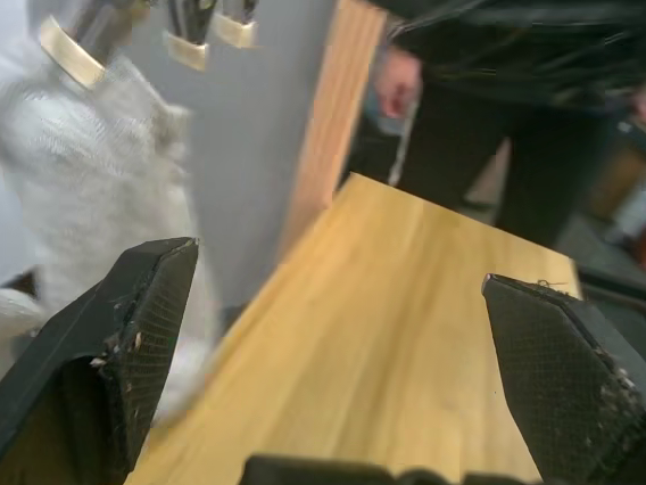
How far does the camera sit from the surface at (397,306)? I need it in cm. The depth is 38.4 cm.
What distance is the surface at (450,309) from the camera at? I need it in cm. The camera is 38.7 cm from the surface at (450,309).
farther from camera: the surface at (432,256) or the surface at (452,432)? The surface at (432,256).
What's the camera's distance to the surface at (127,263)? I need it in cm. Around 7.6 cm.
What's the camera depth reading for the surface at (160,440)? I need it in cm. It's 26.5 cm away.
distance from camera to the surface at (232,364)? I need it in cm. That's 31.6 cm.
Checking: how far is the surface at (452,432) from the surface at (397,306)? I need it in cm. It's about 11.6 cm.
